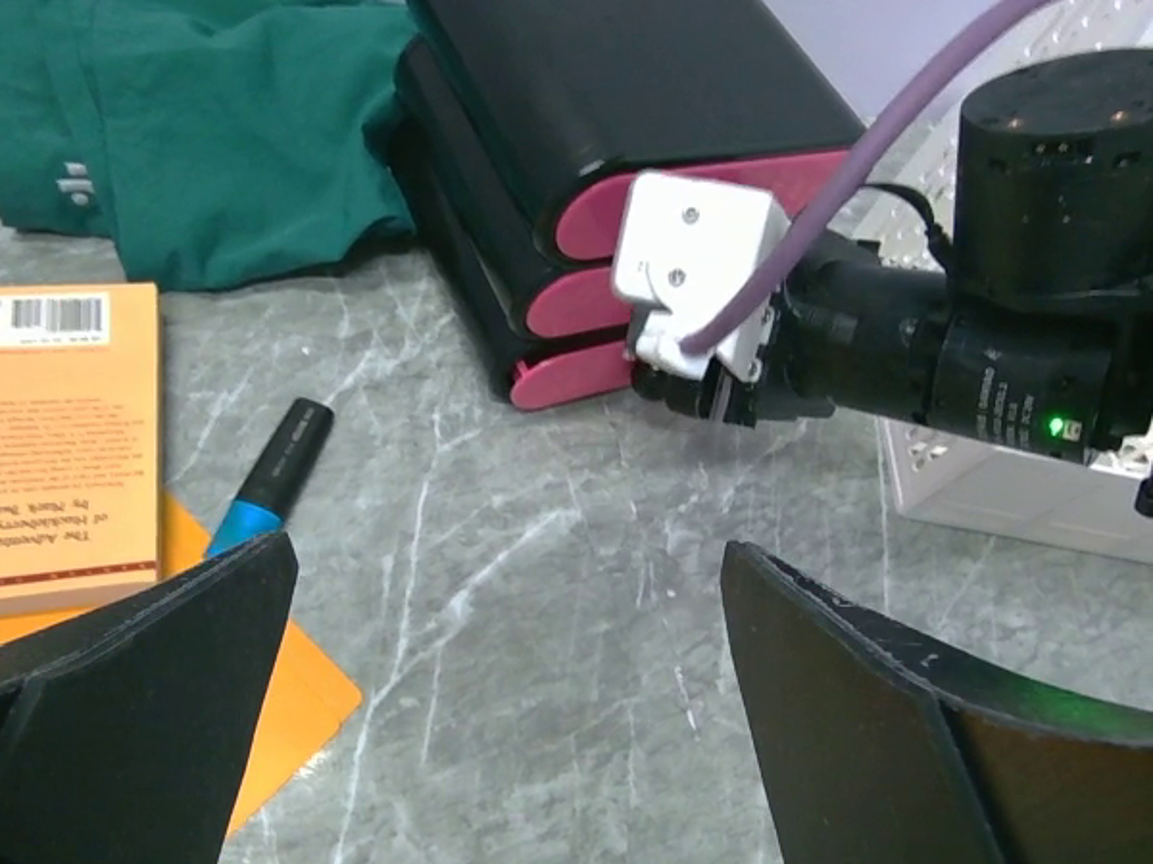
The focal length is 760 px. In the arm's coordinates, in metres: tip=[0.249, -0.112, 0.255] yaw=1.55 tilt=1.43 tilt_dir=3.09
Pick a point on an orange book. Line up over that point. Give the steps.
Orange book: pixel (41, 375)
Where the gripper would land: (395, 764)
Error right in the picture: about -0.201 m
Error up in the picture: about 0.170 m
Picture right, in the arm's axes = (cos(yaw), sin(yaw)) = (cos(1.55), sin(1.55)) = (0.021, 1.000)
Picture up, in the arm's axes = (-sin(yaw), cos(yaw)) = (-1.000, 0.021)
Move = error right * picture right + error up * picture up = -0.201 * (0.021, 1.000) + 0.170 * (-1.000, 0.021) = (-0.174, -0.197) m
Target = tip + move = (0.249, -0.112) + (-0.174, -0.197) = (0.075, -0.309) m
Length of the move = sqrt((-0.174)^2 + (-0.197)^2) = 0.263 m
Lined up already (within 0.02 m)? 0.263 >= 0.02, so no
